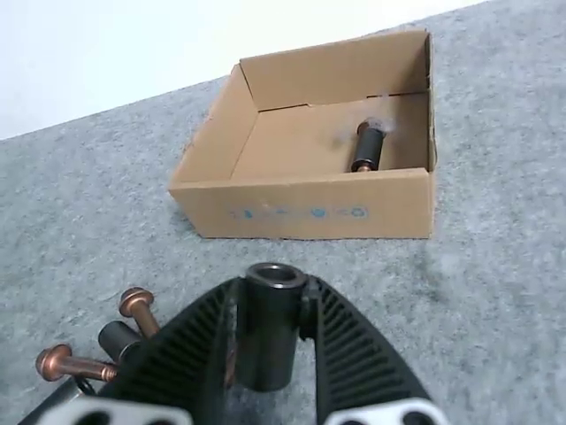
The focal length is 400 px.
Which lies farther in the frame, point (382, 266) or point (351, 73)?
point (351, 73)

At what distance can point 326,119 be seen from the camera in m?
0.333

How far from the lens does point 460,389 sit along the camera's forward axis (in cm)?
17.3

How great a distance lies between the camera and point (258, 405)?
0.192m

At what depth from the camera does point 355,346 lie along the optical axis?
0.096m

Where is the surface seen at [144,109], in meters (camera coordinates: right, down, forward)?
(-0.166, -0.116, 0.448)

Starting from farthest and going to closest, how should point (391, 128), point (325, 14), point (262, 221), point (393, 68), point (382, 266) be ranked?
point (325, 14)
point (393, 68)
point (391, 128)
point (262, 221)
point (382, 266)

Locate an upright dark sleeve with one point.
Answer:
(266,346)

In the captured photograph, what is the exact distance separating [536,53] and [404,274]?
23.3cm

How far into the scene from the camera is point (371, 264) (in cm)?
22.8

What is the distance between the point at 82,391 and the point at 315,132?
23.6 cm

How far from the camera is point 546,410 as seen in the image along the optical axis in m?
0.159

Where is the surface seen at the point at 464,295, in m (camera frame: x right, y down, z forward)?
(0.086, 0.041, 0.201)

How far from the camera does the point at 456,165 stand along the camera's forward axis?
26.2 centimetres

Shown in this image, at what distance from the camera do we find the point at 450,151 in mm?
272

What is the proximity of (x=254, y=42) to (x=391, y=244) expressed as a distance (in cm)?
29.4

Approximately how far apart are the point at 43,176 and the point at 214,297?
0.379 meters

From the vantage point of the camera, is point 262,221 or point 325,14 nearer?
point 262,221
